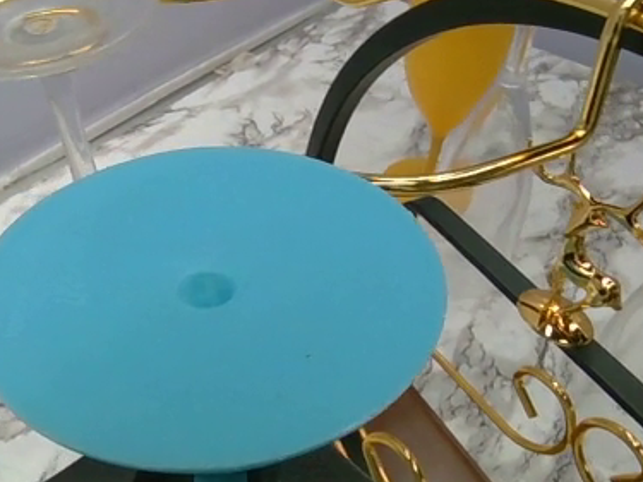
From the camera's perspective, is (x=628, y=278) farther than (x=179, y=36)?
No

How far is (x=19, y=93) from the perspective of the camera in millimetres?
546

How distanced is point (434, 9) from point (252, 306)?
0.132m

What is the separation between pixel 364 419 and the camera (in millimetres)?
88

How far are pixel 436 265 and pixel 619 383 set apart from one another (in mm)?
109

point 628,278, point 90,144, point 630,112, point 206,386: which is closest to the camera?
point 206,386

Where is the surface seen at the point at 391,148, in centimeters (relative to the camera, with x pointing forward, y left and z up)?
(61.4, -6.1, 8.1)

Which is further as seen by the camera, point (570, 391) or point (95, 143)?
point (95, 143)

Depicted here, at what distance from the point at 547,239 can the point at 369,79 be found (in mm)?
342

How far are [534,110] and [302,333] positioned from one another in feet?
2.071

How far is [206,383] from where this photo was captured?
92 millimetres

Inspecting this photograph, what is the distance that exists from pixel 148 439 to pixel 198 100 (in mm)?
597

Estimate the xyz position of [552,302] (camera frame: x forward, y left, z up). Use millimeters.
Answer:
(202, -67, -18)

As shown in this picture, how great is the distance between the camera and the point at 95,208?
0.118 metres

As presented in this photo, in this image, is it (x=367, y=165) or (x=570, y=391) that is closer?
(x=570, y=391)

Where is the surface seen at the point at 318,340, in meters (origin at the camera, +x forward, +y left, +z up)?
(0.099, 0.001, -0.015)

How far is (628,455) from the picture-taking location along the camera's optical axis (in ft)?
1.323

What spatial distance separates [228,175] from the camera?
12.8 cm

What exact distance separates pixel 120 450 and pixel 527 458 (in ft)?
1.179

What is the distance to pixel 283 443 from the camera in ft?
0.279

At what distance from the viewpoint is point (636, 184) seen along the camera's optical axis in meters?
0.603

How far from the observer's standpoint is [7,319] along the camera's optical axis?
96mm

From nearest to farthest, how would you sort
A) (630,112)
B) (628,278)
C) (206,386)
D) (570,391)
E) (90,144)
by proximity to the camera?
(206,386), (570,391), (628,278), (90,144), (630,112)
